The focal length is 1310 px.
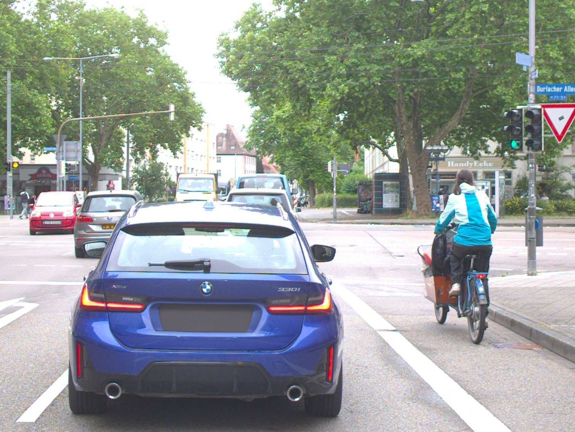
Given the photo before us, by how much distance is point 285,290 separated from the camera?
7.79 m

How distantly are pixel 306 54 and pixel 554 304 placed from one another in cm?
5160

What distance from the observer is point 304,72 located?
219ft

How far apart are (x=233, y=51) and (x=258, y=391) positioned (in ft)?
208

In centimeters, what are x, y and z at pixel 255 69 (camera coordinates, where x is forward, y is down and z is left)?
(6910, -768, 170)

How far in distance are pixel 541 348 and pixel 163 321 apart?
22.1ft

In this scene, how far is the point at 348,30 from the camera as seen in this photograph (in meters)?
66.2

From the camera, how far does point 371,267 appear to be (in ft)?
90.2

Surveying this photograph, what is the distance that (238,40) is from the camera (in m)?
69.7

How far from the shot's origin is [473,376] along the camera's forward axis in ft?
37.0

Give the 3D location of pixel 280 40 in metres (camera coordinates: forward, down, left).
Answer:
(68.49, -9.11, 0.39)

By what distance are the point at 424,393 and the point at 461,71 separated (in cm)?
5642

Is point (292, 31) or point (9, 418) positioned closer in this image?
point (9, 418)

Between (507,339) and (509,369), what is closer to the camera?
(509,369)

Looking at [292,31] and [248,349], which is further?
[292,31]

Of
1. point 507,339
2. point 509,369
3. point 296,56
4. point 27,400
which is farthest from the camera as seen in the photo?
point 296,56

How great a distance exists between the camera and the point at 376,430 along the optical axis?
8649mm

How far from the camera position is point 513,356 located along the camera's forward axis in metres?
12.8

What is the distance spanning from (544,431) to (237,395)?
2165 millimetres

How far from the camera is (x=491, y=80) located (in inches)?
3128

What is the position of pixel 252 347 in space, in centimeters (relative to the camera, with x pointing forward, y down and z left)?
(779, 77, 21)

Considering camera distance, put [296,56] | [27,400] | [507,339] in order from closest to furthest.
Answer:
[27,400]
[507,339]
[296,56]

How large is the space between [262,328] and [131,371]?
0.82 m
